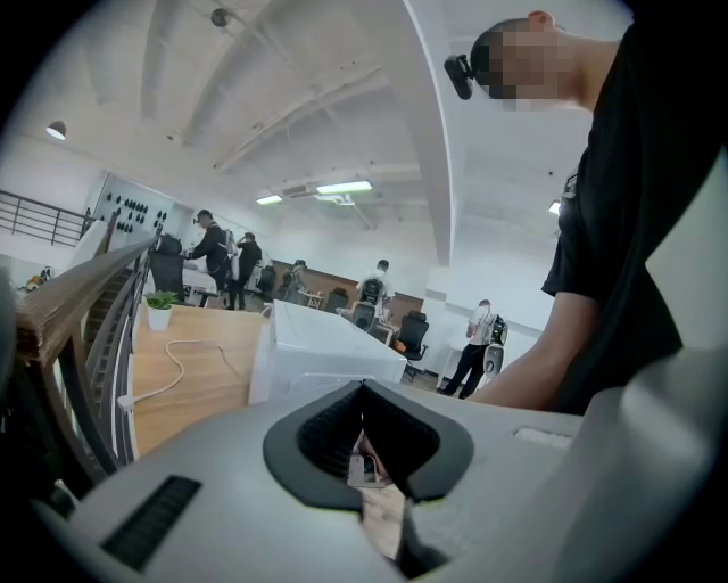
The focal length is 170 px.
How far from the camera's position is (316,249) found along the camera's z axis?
470.8 cm

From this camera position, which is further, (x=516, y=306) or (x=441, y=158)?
(x=516, y=306)

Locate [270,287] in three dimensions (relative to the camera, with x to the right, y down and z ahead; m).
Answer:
(-3.035, -0.189, 5.269)

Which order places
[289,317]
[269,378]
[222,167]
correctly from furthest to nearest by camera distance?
[222,167] > [289,317] > [269,378]

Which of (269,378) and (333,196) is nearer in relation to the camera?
(269,378)

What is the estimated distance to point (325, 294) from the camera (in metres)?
4.379

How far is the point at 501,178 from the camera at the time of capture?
1866 mm

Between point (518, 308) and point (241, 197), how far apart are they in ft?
25.469

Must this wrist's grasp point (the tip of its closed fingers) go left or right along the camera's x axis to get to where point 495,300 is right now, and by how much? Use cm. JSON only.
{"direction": "right", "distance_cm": 243.2}

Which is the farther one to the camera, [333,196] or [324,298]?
[324,298]

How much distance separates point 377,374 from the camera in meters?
0.361

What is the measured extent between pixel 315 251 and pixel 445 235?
3.632 m

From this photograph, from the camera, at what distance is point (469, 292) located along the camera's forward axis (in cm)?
294.6

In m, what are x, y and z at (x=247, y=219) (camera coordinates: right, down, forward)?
(-3.773, -2.429, 4.792)

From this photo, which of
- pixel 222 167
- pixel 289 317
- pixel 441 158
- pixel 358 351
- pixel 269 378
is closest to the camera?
pixel 269 378

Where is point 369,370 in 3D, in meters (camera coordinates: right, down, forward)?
(0.013, 0.164, 0.348)

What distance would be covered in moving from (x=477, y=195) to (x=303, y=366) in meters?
3.487

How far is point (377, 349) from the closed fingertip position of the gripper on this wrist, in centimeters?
32.7

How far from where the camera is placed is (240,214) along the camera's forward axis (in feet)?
15.045

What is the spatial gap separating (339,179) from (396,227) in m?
1.651

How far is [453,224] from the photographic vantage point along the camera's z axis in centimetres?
193.0

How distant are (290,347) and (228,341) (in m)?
0.676

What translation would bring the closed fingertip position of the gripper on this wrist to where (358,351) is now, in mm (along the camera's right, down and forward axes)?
(-16, 72, 252)

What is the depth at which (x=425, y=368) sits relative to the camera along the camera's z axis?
3.099 meters

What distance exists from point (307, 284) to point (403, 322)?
2.878m

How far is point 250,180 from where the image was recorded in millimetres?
4062

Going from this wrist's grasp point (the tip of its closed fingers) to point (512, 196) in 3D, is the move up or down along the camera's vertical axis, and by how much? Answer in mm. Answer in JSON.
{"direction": "up", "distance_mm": 1623}
